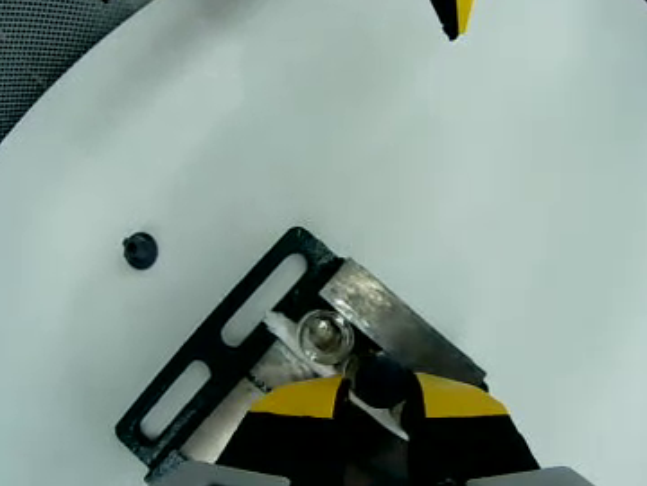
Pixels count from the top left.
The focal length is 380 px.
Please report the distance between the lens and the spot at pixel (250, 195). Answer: About 0.19 m from the camera.
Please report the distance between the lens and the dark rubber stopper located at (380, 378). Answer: About 0.12 m from the camera.
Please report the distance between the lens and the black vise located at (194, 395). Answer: About 0.18 m from the camera.
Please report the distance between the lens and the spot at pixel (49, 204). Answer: About 0.18 m from the camera.
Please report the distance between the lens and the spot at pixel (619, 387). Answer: About 0.20 m from the camera.
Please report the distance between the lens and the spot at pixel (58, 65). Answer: About 0.21 m from the camera.
